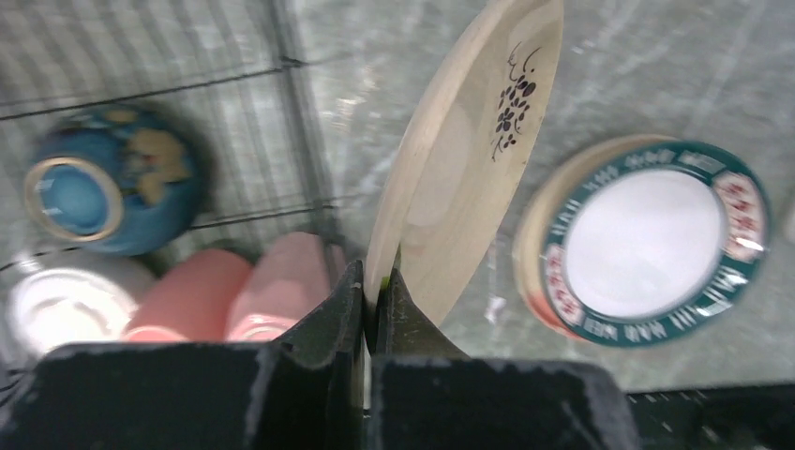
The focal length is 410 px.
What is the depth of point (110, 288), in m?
0.327
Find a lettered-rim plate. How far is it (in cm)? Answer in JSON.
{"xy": [699, 159], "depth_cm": 33.2}
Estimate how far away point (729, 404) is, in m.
0.451
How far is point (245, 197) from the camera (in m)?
0.370
